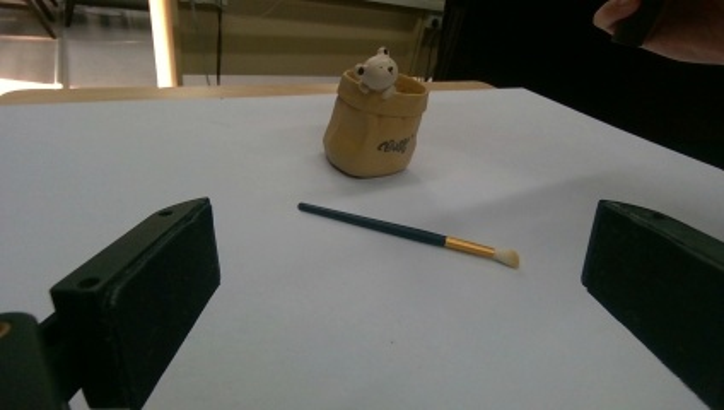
Operator: Tell me which of pixel column 347, row 323 and pixel column 550, row 125 is more distant from the lens.
Robot: pixel column 550, row 125
Operator: Can you tell how far pixel column 632, row 344 is from the camera?
Robot: about 0.222 m
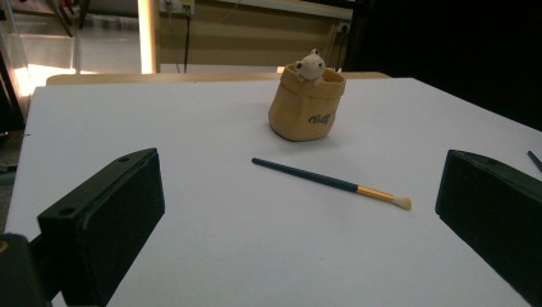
Operator: Tell me which of pixel column 400, row 151 and pixel column 13, row 65 is more distant from the lens.
Robot: pixel column 13, row 65
Operator: Can you tell how far pixel column 119, row 191 is from the camera?
Robot: about 0.067 m
